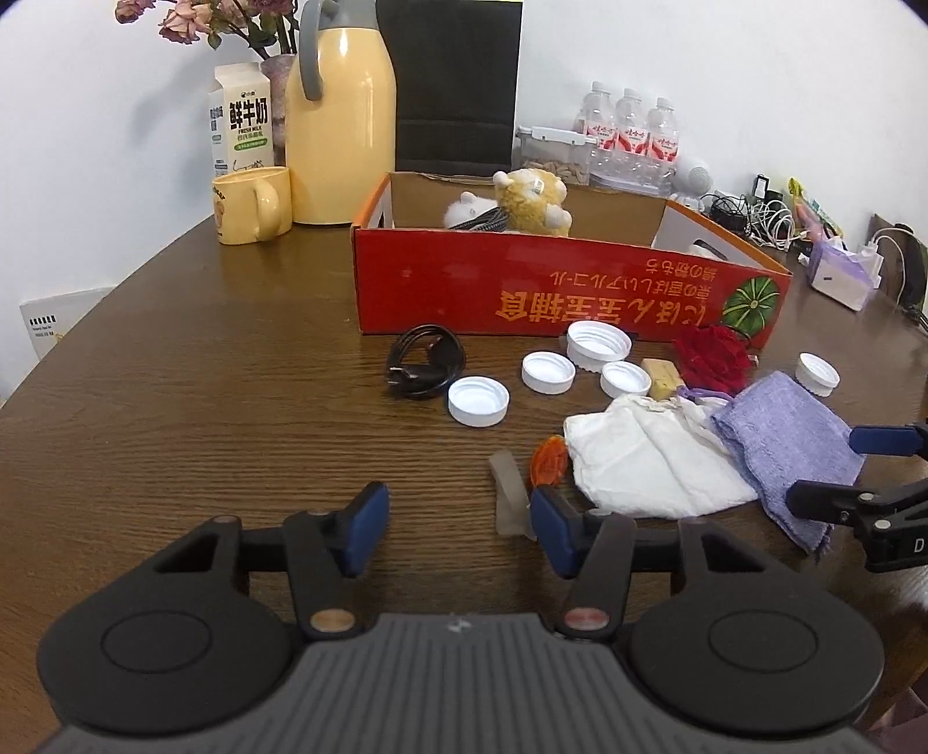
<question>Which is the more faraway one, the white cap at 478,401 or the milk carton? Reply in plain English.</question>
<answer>Ranking the white cap at 478,401 and the milk carton by depth, the farther comes out as the milk carton.</answer>
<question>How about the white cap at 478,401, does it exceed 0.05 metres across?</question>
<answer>no</answer>
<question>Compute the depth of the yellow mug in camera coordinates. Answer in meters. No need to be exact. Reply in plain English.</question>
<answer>The estimated depth of the yellow mug from the camera is 0.40 metres.</answer>
